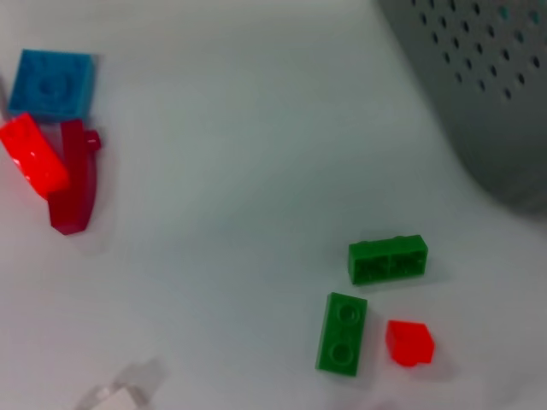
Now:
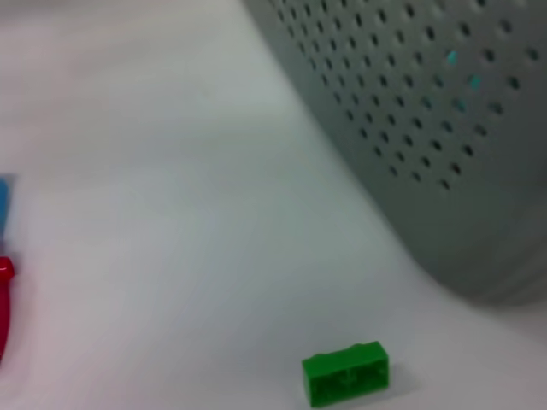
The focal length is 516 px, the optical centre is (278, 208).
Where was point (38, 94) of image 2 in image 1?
out of view
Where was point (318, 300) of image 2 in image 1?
[367, 196]
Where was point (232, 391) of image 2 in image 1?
[285, 265]
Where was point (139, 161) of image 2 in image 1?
[211, 51]
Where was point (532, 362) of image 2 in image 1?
out of view
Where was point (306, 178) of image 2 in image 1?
[368, 81]
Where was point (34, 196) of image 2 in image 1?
[116, 78]
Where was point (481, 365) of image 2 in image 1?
[512, 267]
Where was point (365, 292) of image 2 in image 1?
[412, 194]
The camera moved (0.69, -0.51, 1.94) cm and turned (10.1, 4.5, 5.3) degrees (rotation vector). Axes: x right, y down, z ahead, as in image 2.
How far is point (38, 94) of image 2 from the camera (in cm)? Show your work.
Match in image 1: out of view, so can't triangulate
Depth by eye ≈ 25.7 cm
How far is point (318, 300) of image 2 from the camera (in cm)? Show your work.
Match in image 1: (367, 196)
Lens distortion: small
With the camera's turn undone = (367, 196) rotated by (-10.1, -4.5, -5.3) degrees = (329, 281)
Disparity in y = 281 - 300 = -19 px
Pixels from centre = 281 - 208 = 73 px
Depth = (focal length · move down - pixels from centre · move ahead) / disparity = (516 · (-0.51) - 73 · 1.94) / (-19) = (-263.16 - 141.62) / (-19) = -404.78 / (-19) = 21.3 cm
